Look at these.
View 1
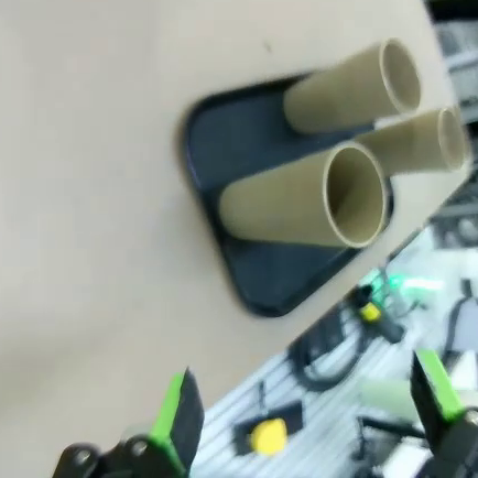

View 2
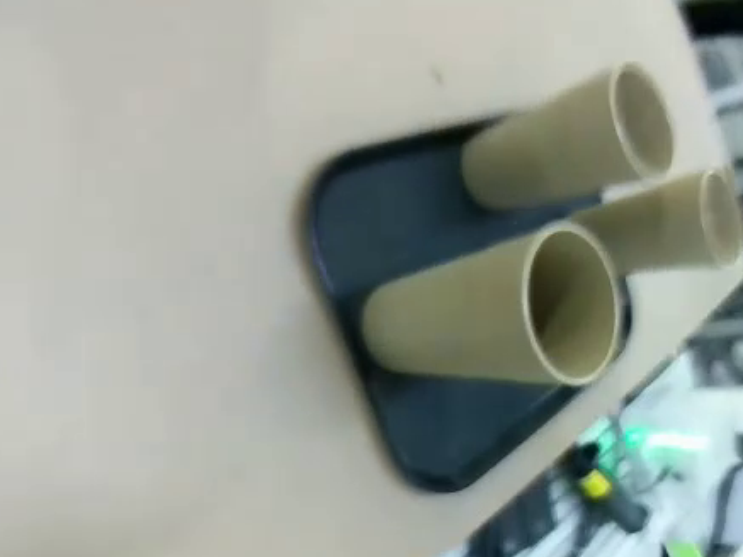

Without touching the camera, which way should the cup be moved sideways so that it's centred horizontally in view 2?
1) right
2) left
2
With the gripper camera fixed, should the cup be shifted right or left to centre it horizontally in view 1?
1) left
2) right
1
